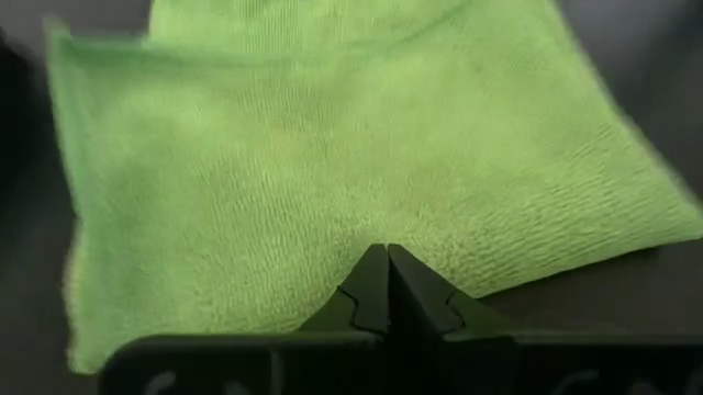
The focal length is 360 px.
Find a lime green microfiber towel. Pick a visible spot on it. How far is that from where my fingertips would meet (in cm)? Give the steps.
Where the fingertips would meet: at (387, 263), depth ≈ 11.0 cm
Lime green microfiber towel: at (364, 165), depth ≈ 13.9 cm
Forward = object depth − fingertip depth = 13.9 − 11.0 = 2.9 cm
Right of the fingertips ≈ -0.6 cm
Down from the fingertips ≈ -3.3 cm
Total distance = √(forward² + right² + down²) = √(2.9² + (-0.6)² + (-3.3)²) = 4.4 cm
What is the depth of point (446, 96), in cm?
15.3
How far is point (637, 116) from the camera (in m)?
0.155
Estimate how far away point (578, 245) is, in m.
0.121
